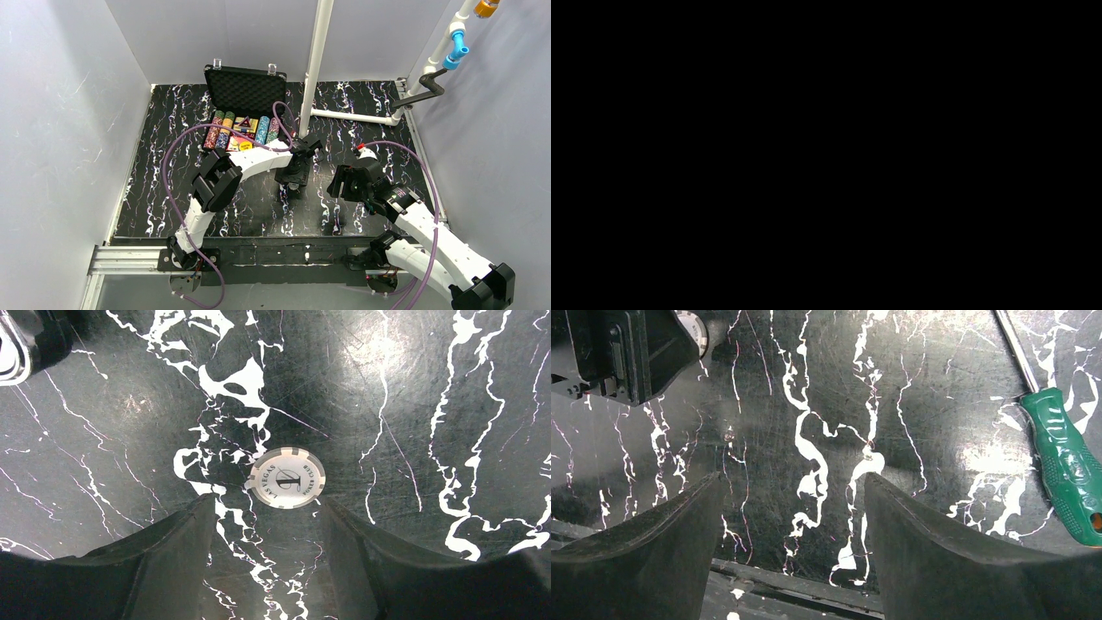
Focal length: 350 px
**Question:** The green screwdriver seen at (1069, 455), left or right of the fingertips, and how much, in metres?
**Answer:** right: 0.143 m

**Question:** how far ahead along the gripper direction is the green screwdriver seen at (1069, 455)
In metres, please.
**Answer:** about 0.022 m

